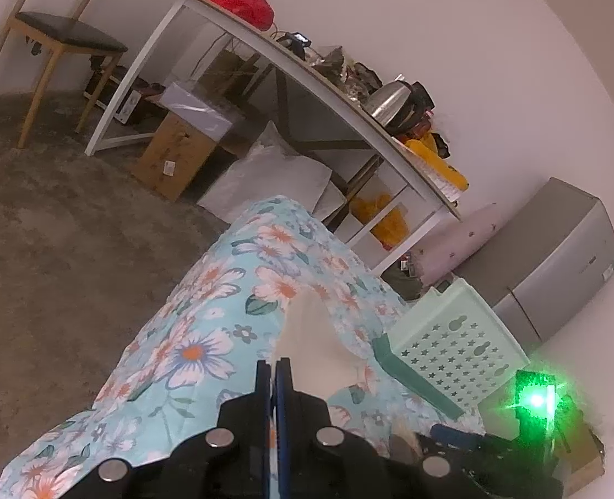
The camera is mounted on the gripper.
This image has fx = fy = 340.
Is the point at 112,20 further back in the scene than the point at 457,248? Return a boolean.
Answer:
False
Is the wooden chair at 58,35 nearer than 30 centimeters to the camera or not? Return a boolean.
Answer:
False
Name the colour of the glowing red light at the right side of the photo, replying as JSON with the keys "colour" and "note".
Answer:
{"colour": "green", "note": "The glowing light on the right is green, not red."}
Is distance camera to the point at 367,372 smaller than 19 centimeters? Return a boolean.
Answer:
False
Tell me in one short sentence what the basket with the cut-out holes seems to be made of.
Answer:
It seems to be made of plastic.
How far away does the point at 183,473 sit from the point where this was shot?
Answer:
5.7 centimeters.
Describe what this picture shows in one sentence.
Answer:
A tilted view from a gripper shows a flower-patterned cloth with a perforated basket on it, and behind it a cluttered table with boxes underneath, a chair on the left and a grey refrigerator-like cabinet on the right.
